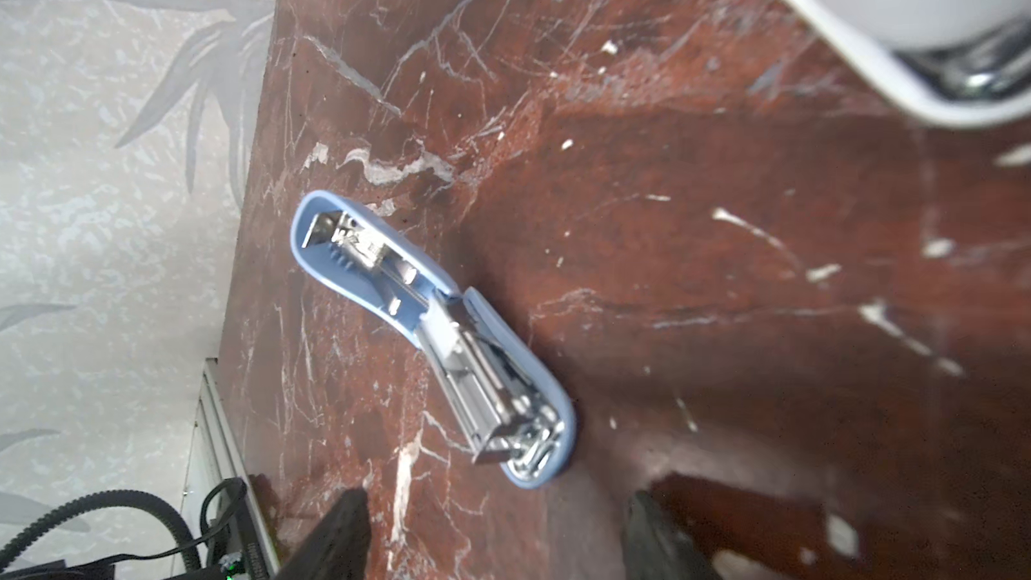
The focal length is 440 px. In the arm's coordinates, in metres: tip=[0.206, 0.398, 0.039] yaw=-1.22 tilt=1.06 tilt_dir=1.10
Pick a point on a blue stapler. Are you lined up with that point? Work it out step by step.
Blue stapler: pixel (508, 399)
Where the gripper would land if it went straight down: (569, 487)
Gap right in the picture ≈ -0.005 m
Gap up in the picture ≈ 0.020 m
Picture right, in the arm's axes = (cos(yaw), sin(yaw)) = (cos(-1.22), sin(-1.22)) = (0.344, -0.939)
Picture up, in the arm's axes = (-sin(yaw), cos(yaw)) = (0.939, 0.344)
Move = gap right × picture right + gap up × picture up = -0.005 × (0.344, -0.939) + 0.020 × (0.939, 0.344) = (0.017, 0.012) m
Target = tip + move = (0.206, 0.398) + (0.017, 0.012) = (0.223, 0.410) m
Length of the move = √(0.017² + 0.012²) = 0.021 m
Lined up (within 0.02 m)? 0.021 ≥ 0.02, so no
